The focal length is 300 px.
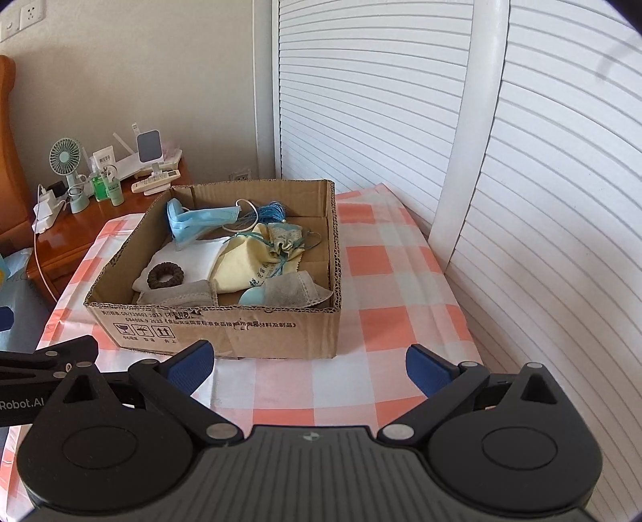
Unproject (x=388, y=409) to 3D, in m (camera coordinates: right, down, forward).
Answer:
(0.071, 0.123, 0.249)

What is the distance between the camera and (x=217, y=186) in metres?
0.421

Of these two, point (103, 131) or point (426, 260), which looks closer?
point (426, 260)

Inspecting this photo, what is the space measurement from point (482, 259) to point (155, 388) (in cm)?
40.7

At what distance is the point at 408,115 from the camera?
17.18 inches

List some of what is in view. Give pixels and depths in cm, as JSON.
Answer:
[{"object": "yellow cloth", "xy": [248, 261], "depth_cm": 32.4}, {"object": "wooden nightstand", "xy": [68, 236], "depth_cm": 55.1}, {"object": "shallow cardboard box", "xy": [256, 331], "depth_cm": 25.2}, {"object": "blue tassel", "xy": [270, 211], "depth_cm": 44.3}, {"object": "white cloth", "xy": [188, 259], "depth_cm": 36.0}, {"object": "dark scrunchie", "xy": [165, 276], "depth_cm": 33.6}]

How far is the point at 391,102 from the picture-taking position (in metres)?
0.459

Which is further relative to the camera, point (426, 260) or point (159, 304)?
point (426, 260)

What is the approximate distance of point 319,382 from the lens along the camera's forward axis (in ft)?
0.899

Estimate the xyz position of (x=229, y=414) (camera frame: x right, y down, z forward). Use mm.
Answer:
(-75, 127, 248)

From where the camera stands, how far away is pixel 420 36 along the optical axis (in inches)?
13.00

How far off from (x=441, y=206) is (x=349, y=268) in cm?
16.7

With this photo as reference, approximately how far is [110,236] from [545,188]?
25.33 inches

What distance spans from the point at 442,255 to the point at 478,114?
0.220 meters

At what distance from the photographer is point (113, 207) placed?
0.633 m

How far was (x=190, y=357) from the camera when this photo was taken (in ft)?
0.358

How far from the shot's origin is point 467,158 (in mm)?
326

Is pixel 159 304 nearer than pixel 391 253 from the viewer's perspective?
Yes
